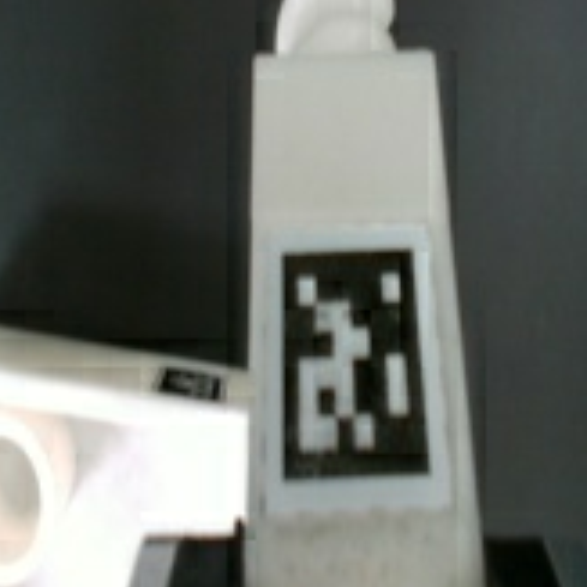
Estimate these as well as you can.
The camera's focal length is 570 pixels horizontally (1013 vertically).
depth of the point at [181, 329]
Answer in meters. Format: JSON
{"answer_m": 0.216}
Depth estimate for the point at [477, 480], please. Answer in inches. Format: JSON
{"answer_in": 9.1}
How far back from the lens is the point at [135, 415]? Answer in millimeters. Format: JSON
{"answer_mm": 187}
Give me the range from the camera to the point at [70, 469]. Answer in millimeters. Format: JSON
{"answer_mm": 211}
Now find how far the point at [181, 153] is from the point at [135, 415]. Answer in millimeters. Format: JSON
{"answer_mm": 58}
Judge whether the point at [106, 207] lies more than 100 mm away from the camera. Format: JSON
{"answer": true}
